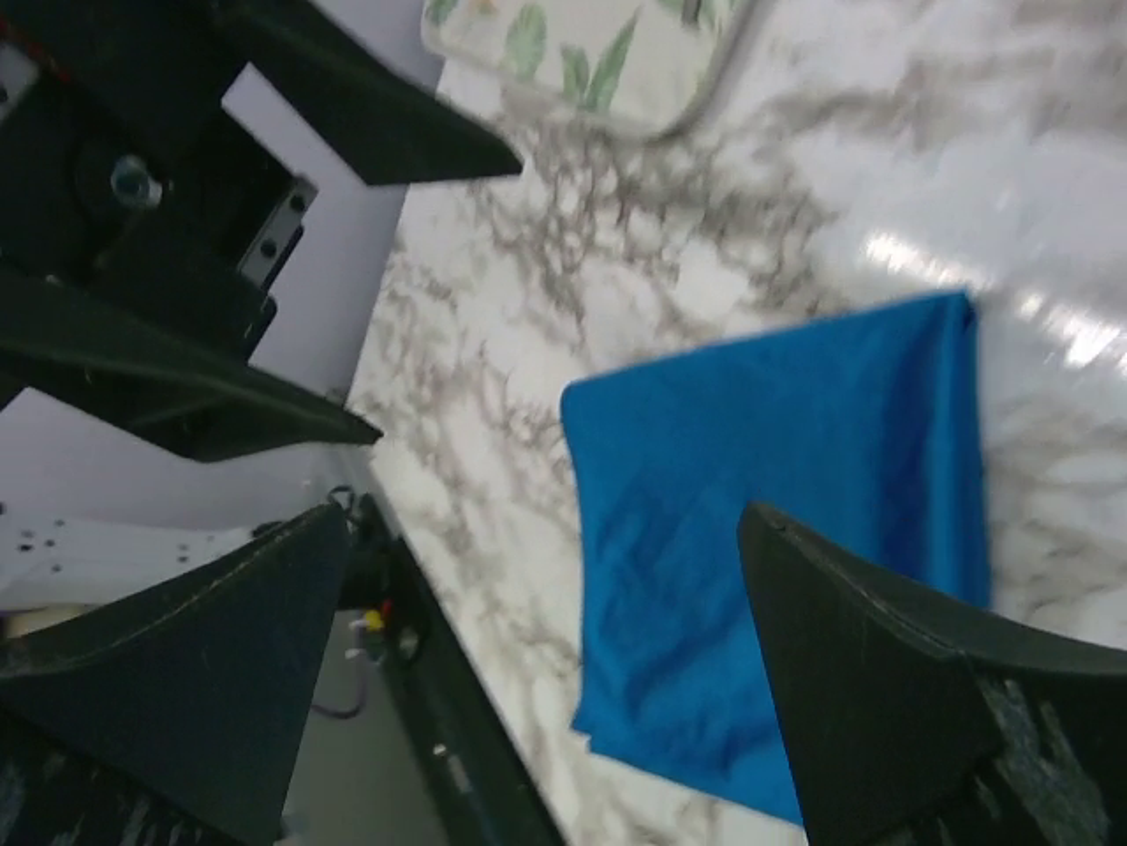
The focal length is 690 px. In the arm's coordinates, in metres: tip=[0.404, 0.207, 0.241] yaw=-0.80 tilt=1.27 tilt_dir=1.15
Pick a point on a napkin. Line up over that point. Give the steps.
Napkin: pixel (705, 512)
Where the gripper would land: (938, 541)
Offset right in the picture: about -0.127 m
Offset up in the picture: about 0.023 m
Picture right, in the arm's axes = (cos(yaw), sin(yaw)) = (cos(-0.80), sin(-0.80)) = (0.697, -0.717)
Picture up, in the arm's axes = (-sin(yaw), cos(yaw)) = (0.717, 0.697)
Move = offset right * picture right + offset up * picture up = -0.127 * (0.697, -0.717) + 0.023 * (0.717, 0.697) = (-0.072, 0.107) m
Goal = tip + move = (0.404, 0.207) + (-0.072, 0.107) = (0.332, 0.314) m
Length of the move = sqrt((-0.072)^2 + 0.107^2) = 0.129 m
Lined up before the move (within 0.02 m)? 0.129 >= 0.02, so no
